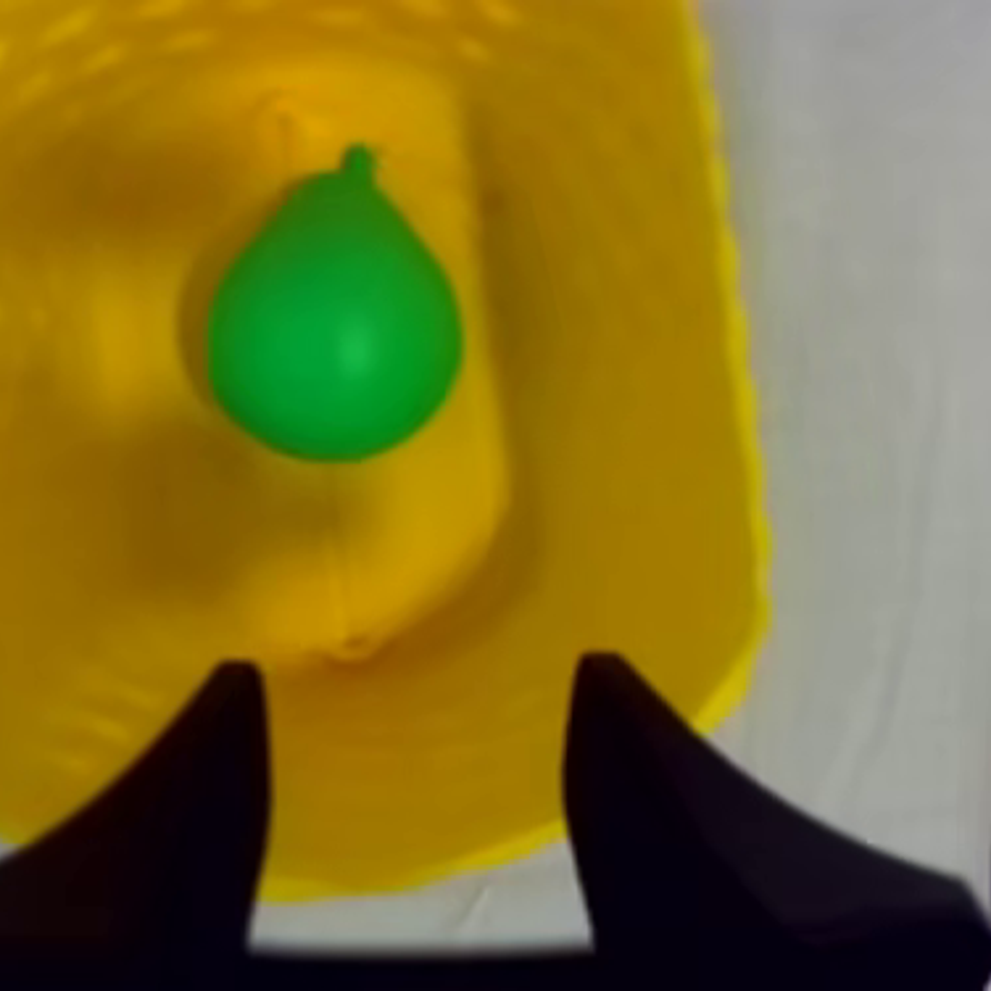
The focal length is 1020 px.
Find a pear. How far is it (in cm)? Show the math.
Position in the image: (333, 317)
Opposite edges: (215, 391), (434, 259)
Apparent size = √((434 - 215)² + (391 - 259)²) = 256 px
True size ≈ 6.4 cm
Depth = focal length · true size / apparent size = 1020 · 6.4 / 256 = 25.5 cm
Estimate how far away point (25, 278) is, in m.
0.266
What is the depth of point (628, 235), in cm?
23.4
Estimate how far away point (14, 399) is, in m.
0.260
